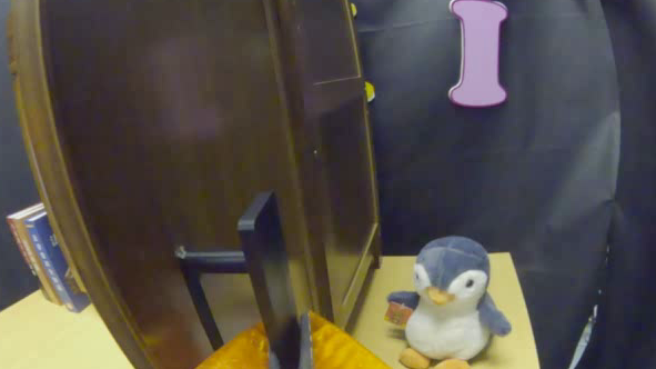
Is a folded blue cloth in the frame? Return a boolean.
false
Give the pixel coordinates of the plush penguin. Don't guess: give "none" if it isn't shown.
(x=450, y=303)
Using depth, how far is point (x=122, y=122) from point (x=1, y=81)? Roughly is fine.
110 cm
